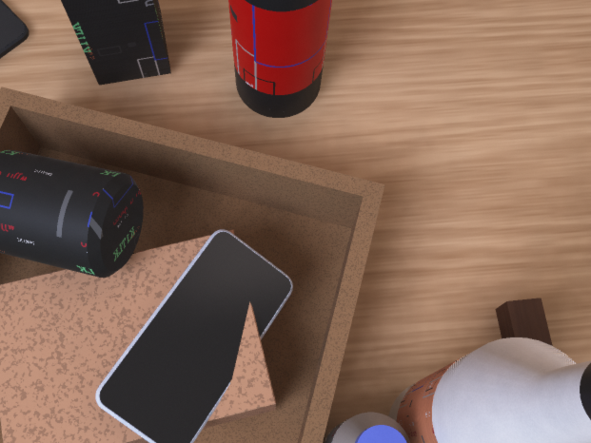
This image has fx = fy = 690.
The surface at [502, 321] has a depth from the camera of 54cm.
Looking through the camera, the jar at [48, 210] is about 43cm away.
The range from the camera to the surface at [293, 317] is 54cm.
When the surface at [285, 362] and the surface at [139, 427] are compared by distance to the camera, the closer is the surface at [139, 427].
